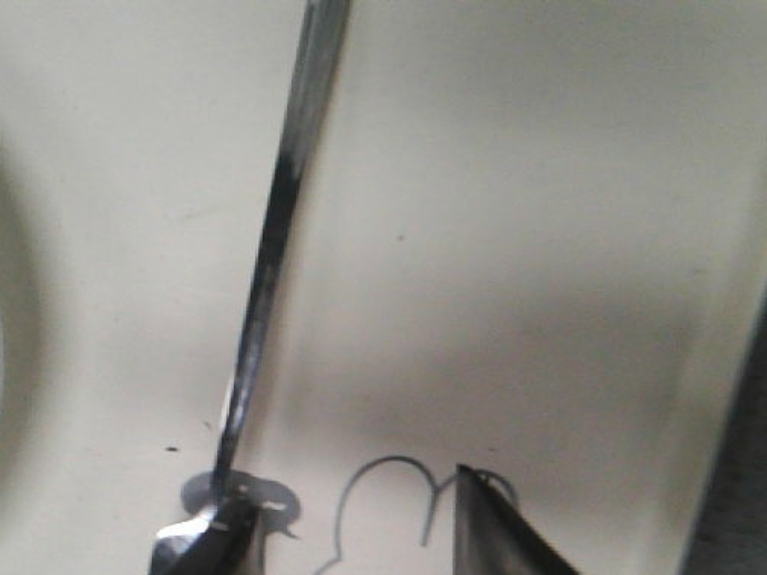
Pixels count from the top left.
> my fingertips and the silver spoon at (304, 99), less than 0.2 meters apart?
yes
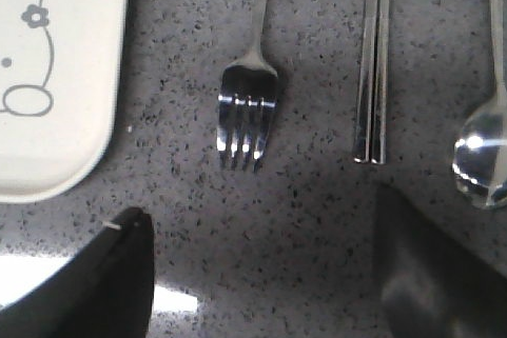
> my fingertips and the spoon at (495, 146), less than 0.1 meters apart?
no
